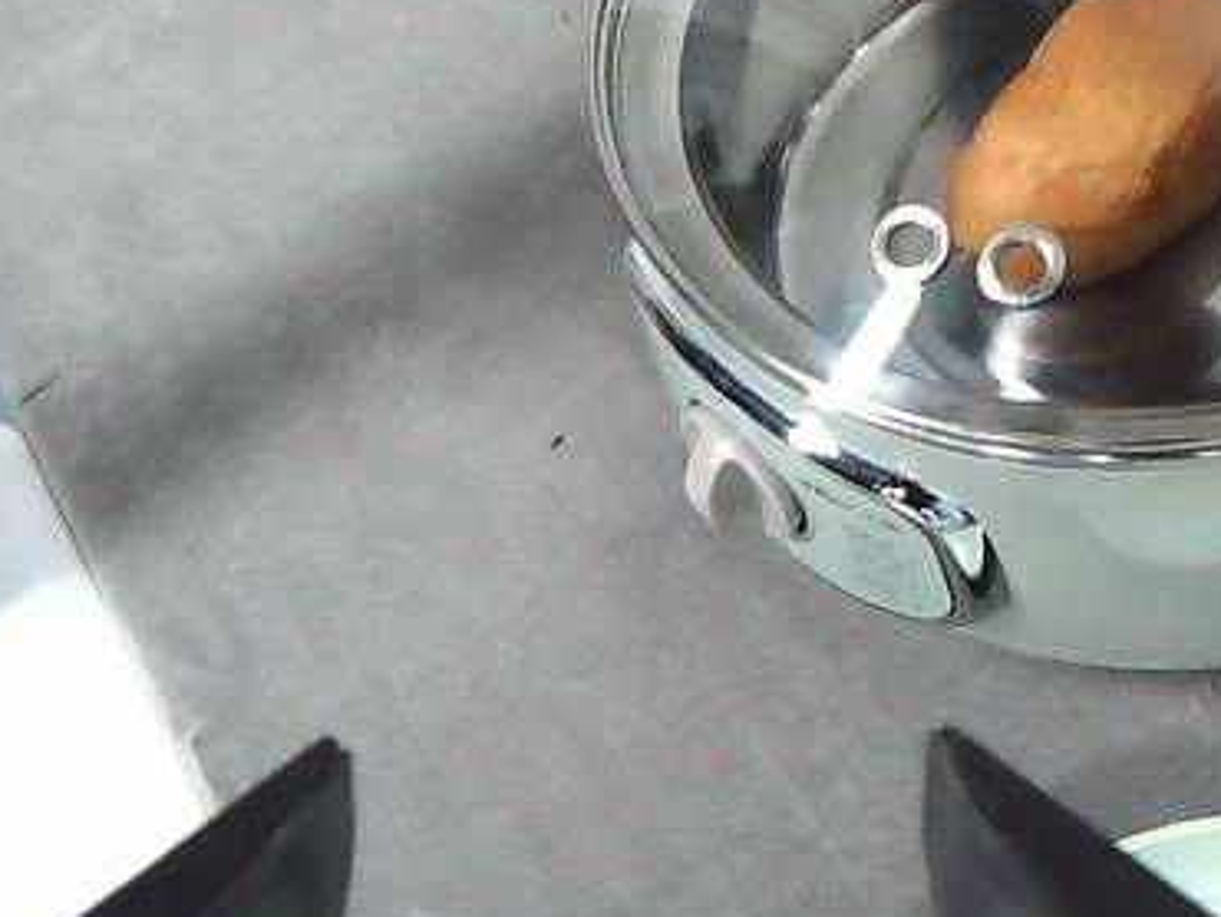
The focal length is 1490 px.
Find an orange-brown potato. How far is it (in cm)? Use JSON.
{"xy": [1150, 94], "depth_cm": 35.0}
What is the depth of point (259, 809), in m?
0.110
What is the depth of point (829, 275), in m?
0.427
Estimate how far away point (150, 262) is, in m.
0.570
